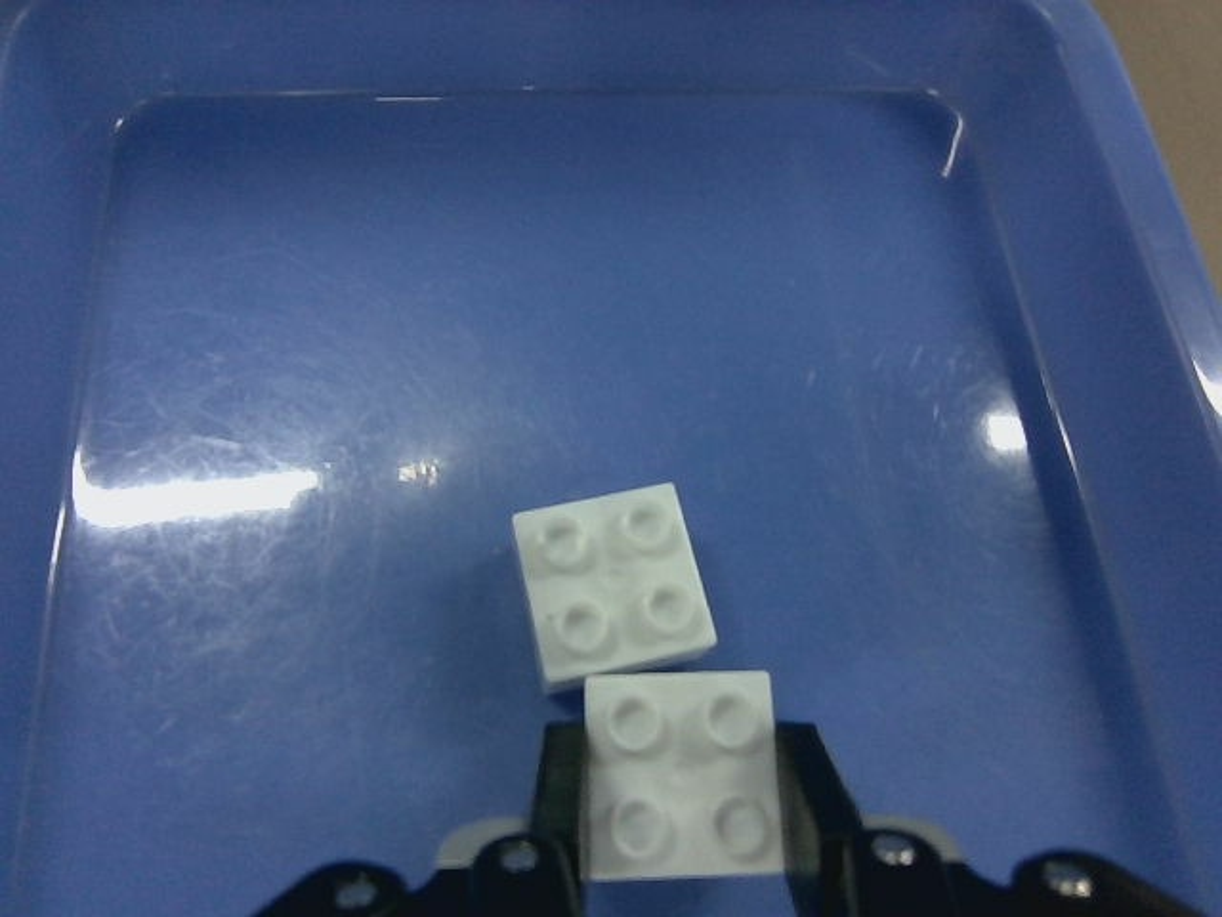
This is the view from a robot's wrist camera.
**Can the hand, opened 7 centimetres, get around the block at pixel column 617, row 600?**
yes

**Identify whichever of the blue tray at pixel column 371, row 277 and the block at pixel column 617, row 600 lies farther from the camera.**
The blue tray is further.

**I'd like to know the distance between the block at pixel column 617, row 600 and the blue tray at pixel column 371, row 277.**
9.9 centimetres

